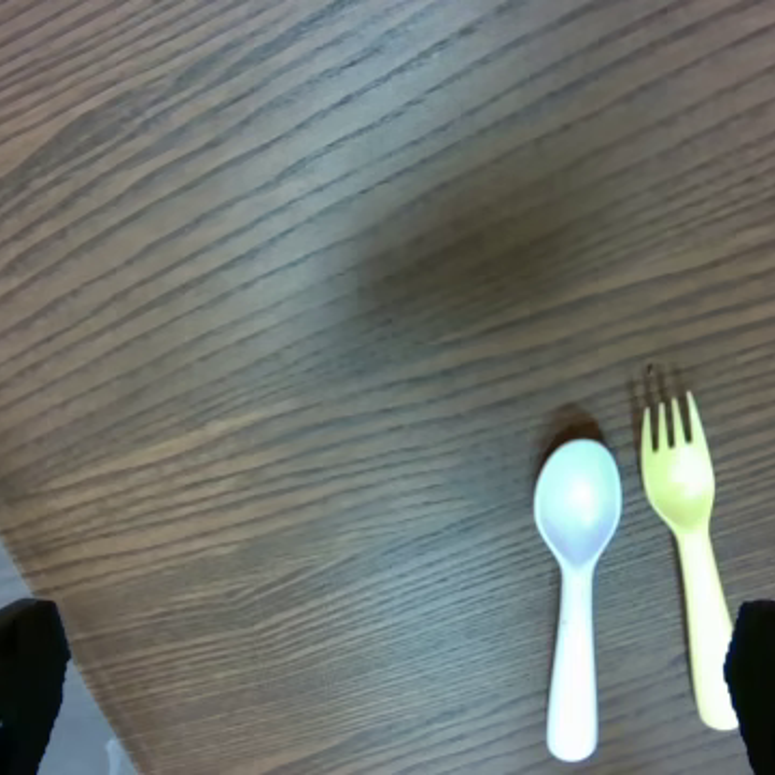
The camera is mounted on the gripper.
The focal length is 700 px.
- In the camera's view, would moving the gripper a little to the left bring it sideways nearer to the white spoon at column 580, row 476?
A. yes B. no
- B
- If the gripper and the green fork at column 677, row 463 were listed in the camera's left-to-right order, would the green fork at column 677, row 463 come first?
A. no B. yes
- A
